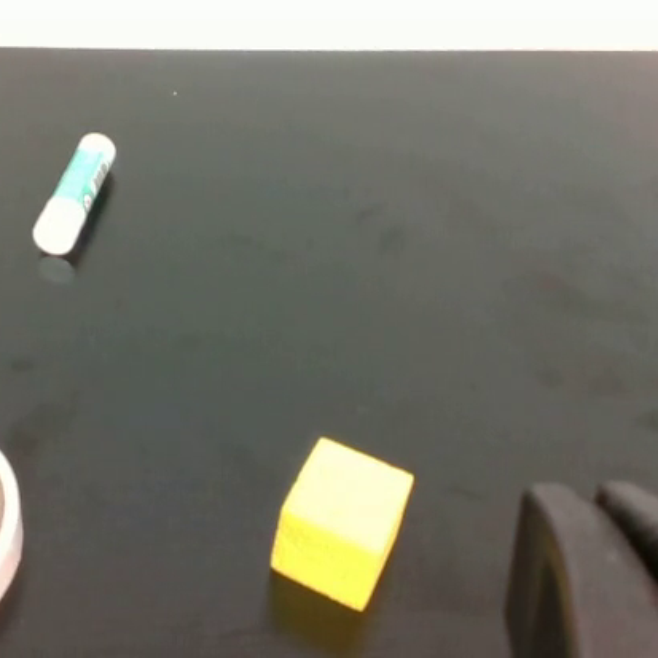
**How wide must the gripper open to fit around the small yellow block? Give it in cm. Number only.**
3.9

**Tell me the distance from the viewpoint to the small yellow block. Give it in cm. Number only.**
34.0

